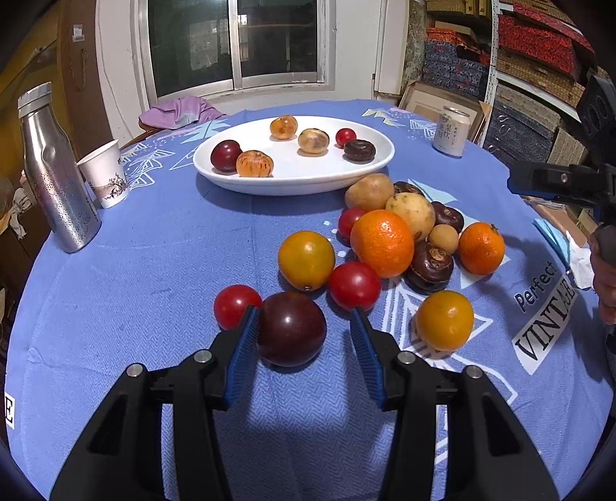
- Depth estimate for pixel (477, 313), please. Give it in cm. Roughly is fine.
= 14
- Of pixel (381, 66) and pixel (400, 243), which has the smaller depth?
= pixel (400, 243)
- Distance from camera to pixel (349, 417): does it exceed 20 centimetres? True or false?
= false
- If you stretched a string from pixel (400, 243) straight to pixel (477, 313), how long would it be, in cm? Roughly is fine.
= 9
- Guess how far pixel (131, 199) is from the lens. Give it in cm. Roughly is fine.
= 26
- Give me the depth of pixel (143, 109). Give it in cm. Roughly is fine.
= 94
